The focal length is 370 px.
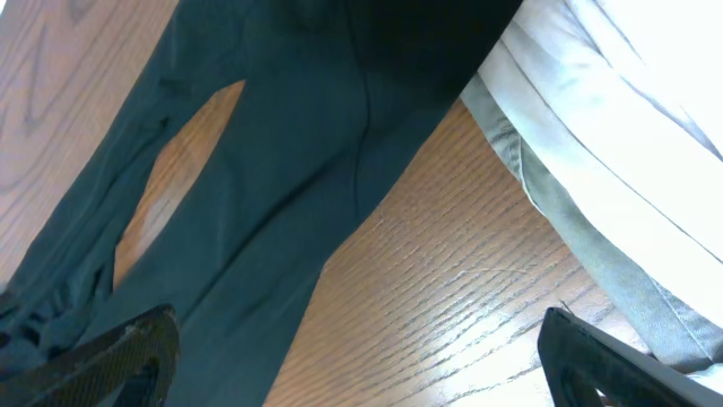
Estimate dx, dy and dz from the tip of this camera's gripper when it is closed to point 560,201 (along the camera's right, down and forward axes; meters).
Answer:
(0.091, -0.035, 0.069)

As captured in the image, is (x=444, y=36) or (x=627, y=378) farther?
(x=444, y=36)

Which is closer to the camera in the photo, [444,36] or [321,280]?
[444,36]

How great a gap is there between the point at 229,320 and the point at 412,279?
154 mm

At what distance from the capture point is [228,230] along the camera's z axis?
0.879ft

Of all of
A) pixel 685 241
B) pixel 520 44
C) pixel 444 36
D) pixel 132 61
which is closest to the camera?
pixel 685 241

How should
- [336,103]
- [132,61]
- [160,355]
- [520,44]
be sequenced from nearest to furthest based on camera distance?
[160,355]
[520,44]
[336,103]
[132,61]

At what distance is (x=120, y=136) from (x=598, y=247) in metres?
0.346

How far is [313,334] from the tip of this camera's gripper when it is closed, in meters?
0.170

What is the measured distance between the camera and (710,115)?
130mm

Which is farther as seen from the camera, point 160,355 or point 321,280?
point 321,280

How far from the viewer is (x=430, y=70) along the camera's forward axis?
190mm

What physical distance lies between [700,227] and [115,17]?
394 millimetres

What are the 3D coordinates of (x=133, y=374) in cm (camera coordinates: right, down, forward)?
(-4.8, 3.7, 7.8)

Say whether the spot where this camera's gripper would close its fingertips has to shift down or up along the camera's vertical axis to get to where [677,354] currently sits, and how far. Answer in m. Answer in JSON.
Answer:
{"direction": "down", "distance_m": 0.032}

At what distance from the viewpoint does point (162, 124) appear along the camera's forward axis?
0.287 meters

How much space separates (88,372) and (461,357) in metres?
0.190

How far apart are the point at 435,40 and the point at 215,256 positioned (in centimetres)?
21.4

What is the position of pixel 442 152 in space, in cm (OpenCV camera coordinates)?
(4.6, -2.7, 19.9)

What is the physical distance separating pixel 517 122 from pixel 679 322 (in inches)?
4.36

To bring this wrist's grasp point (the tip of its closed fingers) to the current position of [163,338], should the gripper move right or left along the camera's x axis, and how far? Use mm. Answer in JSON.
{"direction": "left", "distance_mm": 47}

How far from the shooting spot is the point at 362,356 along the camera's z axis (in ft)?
0.780

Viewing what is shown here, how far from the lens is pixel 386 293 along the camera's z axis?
225 millimetres

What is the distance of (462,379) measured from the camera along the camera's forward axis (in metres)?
0.211

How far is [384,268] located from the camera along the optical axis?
223mm

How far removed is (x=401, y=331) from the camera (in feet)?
0.733

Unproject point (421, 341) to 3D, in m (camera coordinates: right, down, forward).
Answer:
(0.038, 0.084, 0.219)
